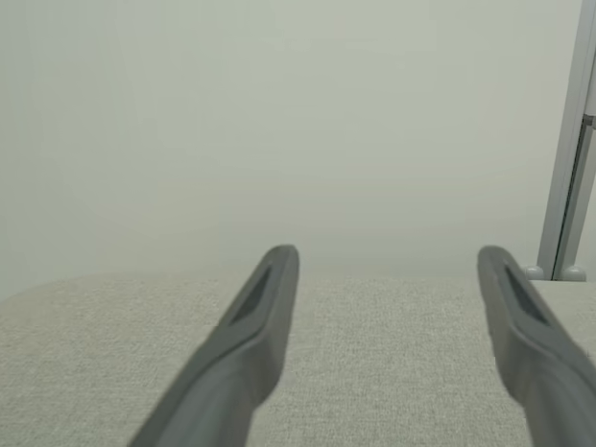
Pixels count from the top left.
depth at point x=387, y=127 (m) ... 0.687
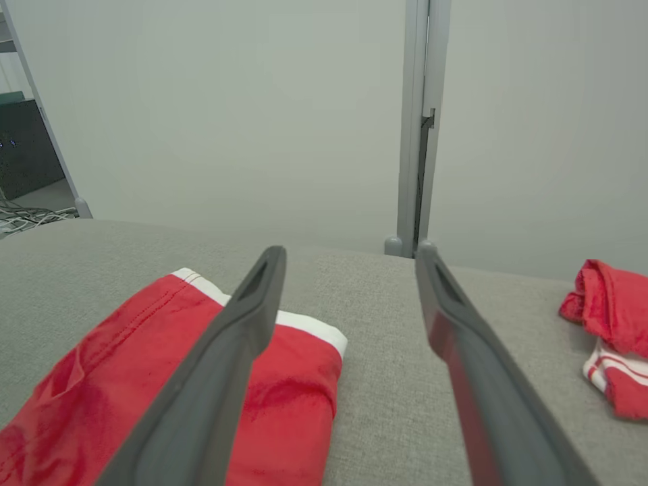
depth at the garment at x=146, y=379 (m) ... 0.199
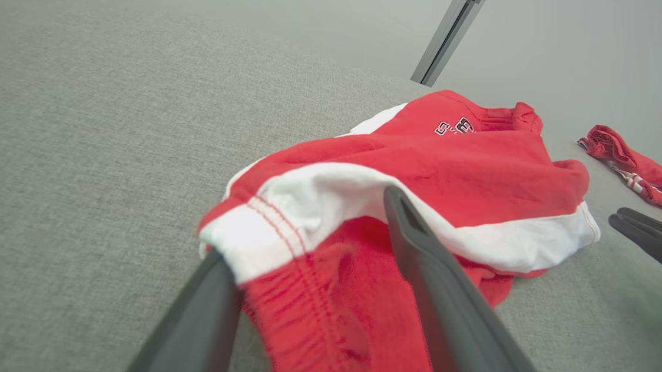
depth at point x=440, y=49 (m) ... 0.679
